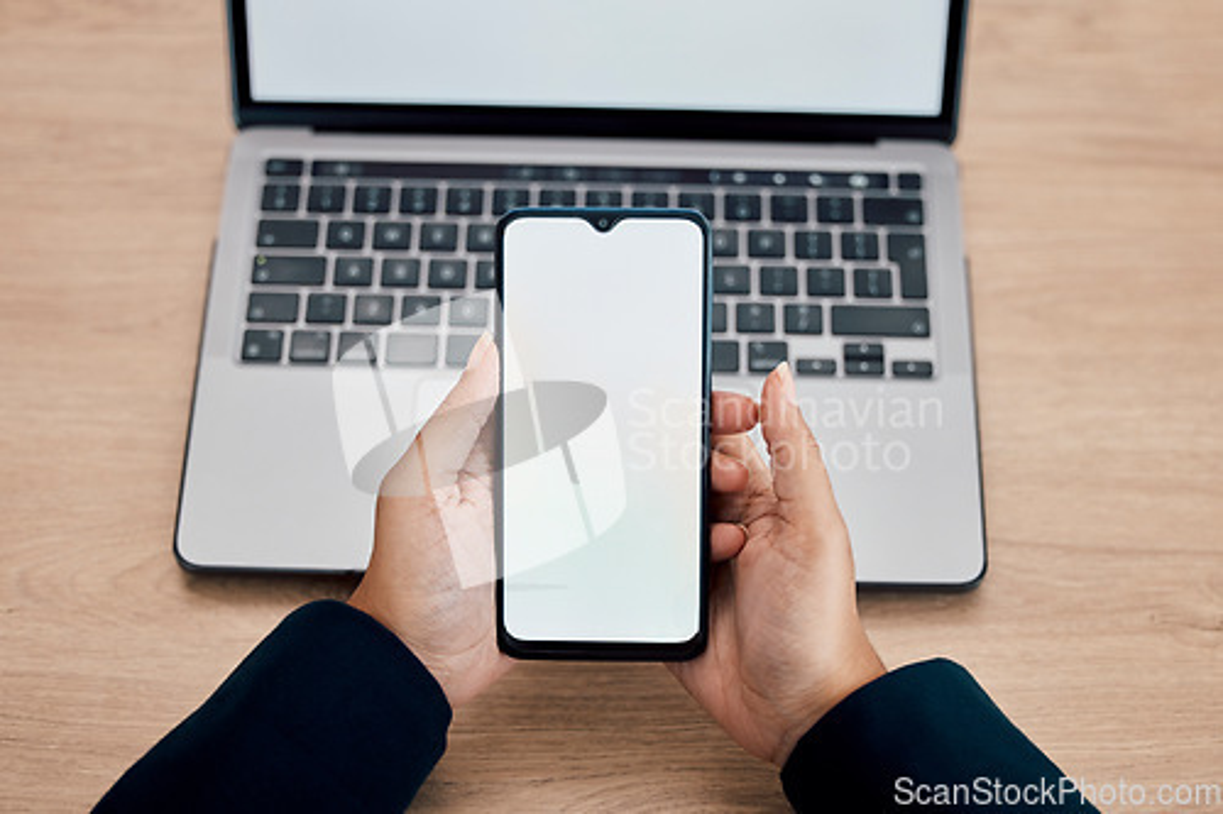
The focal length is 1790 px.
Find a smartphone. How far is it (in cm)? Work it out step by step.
Location: (602, 433)
Opposite edges: (602, 209), (602, 658)
Span in pixels = 658 - 209 = 449 px
True span ≈ 16.3 cm
Distance from the camera = focal length · true span / span in pixels = 1790 · 16.3 / 449 = 65.0 cm
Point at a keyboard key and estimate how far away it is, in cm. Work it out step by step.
Location: (879, 321)
Opposite edges: (832, 321), (928, 323)
Span in pixels = √((928 - 832)² + (323 - 321)²) = 96 px
True span ≈ 3.8 cm
Distance from the camera = focal length · true span / span in pixels = 1790 · 3.8 / 96 = 70.9 cm
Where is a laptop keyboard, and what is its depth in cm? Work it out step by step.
Location: (441, 262)
Opposite edges: (255, 253), (925, 267)
Span in pixels = √((925 - 255)² + (267 - 253)²) = 670 px
True span ≈ 26.9 cm
Distance from the camera = focal length · true span / span in pixels = 1790 · 26.9 / 670 = 71.9 cm
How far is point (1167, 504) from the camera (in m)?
0.698
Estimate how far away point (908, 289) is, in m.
0.716
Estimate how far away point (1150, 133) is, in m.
0.774
